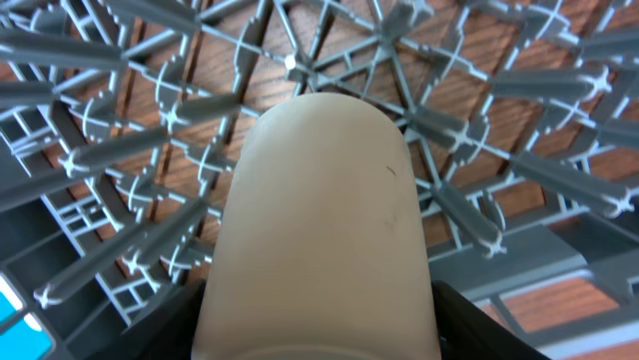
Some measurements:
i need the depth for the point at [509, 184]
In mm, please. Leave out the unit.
212
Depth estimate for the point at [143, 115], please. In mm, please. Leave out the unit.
222
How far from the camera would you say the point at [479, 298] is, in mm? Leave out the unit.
184
